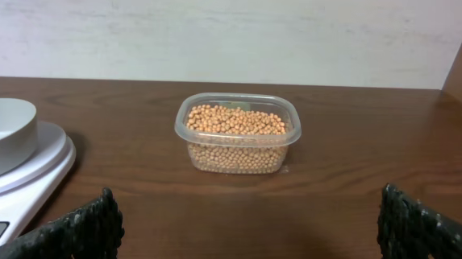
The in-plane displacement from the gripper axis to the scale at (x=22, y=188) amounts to 239 mm left and 107 mm down.
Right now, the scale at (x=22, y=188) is 302 mm from the gripper tips.
